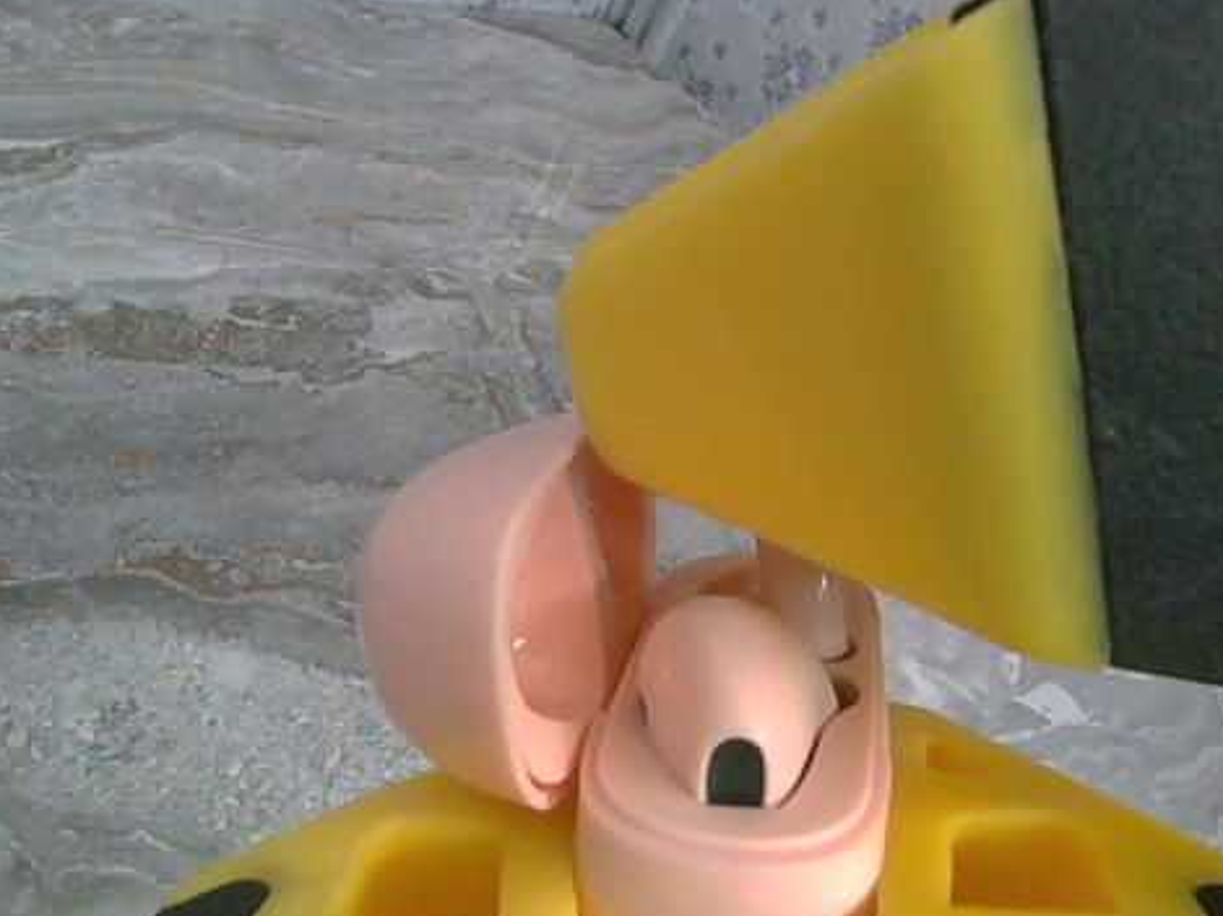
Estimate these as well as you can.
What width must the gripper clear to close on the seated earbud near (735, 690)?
approximately 1.2 cm
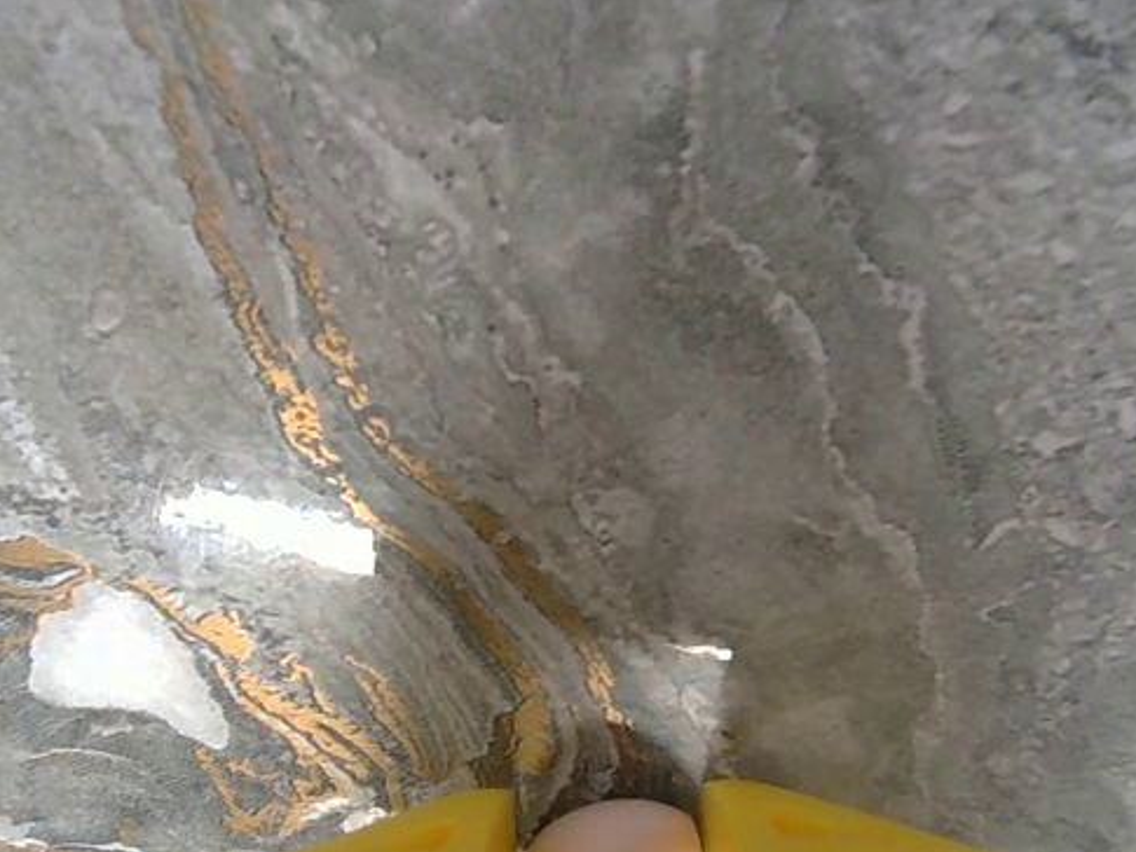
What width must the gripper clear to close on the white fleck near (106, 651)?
approximately 1.7 cm
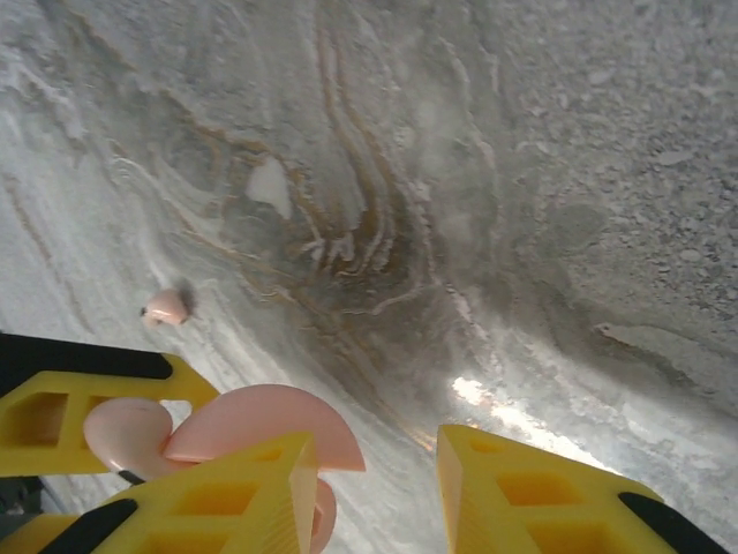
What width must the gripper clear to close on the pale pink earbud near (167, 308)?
approximately 1.9 cm
